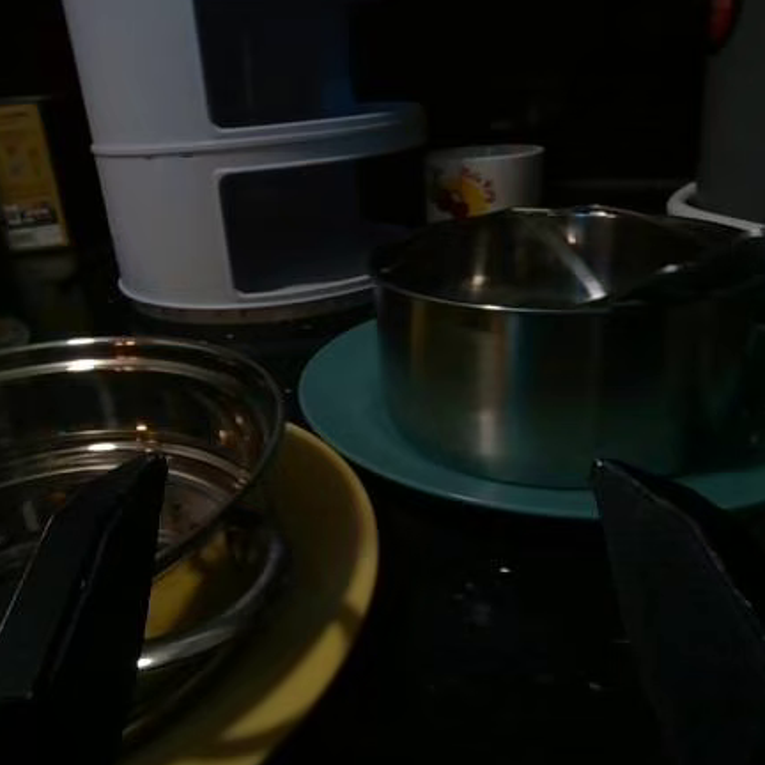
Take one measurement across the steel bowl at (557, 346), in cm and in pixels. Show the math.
True size ≈ 12.7 cm
Edges: (383, 364), (751, 327)
Size in pixels = √((751 - 383)² + (364 - 327)²) = 370 px
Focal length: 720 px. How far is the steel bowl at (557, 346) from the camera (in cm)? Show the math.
Depth = focal length · true size / size in pixels = 720 · 12.7 / 370 = 24.7 cm
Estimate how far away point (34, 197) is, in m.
0.715
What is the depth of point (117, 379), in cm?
24.9
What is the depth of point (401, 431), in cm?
28.7
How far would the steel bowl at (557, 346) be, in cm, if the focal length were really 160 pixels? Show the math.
Depth = focal length · true size / size in pixels = 160 · 12.7 / 370 = 5.5 cm
